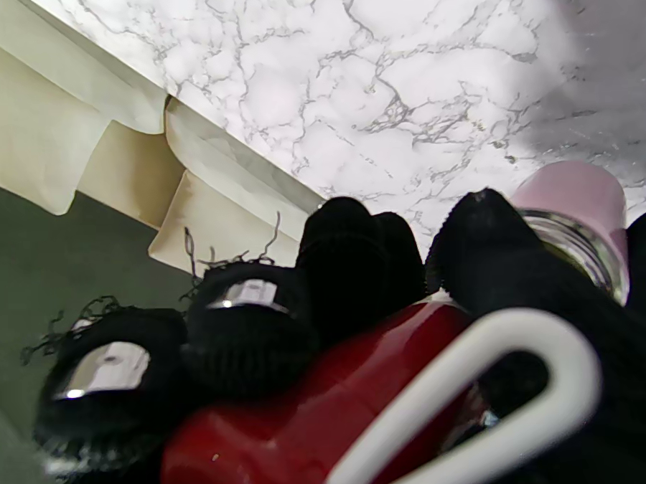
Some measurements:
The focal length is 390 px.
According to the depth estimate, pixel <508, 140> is 35.0 centimetres from the camera.
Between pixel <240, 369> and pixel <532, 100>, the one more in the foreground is pixel <240, 369>.
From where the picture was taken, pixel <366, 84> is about 34.2 centimetres away.
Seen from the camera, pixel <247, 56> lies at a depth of 35.5 centimetres.
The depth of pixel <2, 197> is 45.0 centimetres.
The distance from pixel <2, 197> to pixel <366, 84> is 43.2 centimetres.
